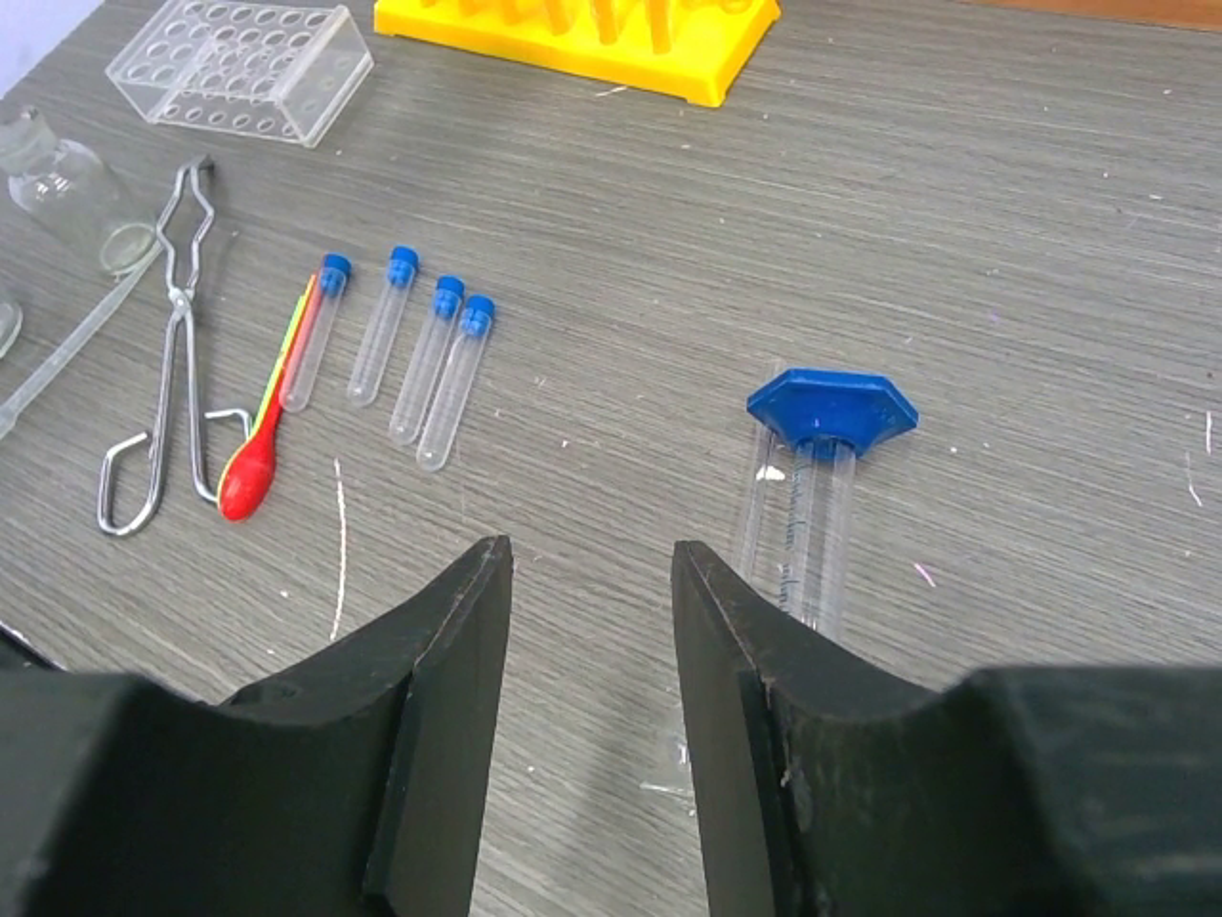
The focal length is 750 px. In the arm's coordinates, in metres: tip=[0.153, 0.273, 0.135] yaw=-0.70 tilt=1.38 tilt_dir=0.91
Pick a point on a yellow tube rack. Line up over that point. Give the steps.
Yellow tube rack: at (684, 48)
Going straight down, the gripper lands at: (668, 689)
Offset right in the picture ≈ 0.026 m
Offset up in the picture ≈ 0.315 m
Picture right, in the arm's axes = (cos(yaw), sin(yaw)) = (cos(-0.70), sin(-0.70)) = (0.765, -0.644)
Picture up, in the arm's axes = (-sin(yaw), cos(yaw)) = (0.644, 0.765)
Move = offset right × picture right + offset up × picture up = 0.026 × (0.765, -0.644) + 0.315 × (0.644, 0.765) = (0.223, 0.224) m
New position = tip + move = (0.153, 0.273) + (0.223, 0.224) = (0.376, 0.497) m
Length of the move = √(0.223² + 0.224²) = 0.316 m
Lined up already (within 0.02 m)? 0.316 ≥ 0.02, so no
